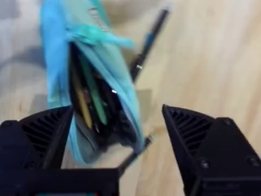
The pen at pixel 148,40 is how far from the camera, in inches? 12.0
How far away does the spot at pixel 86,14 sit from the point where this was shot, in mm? 215
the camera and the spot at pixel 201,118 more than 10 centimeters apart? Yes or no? yes
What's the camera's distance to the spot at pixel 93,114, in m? 0.286
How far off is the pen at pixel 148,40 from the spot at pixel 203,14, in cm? 10.0
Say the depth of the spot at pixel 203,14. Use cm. 32.3
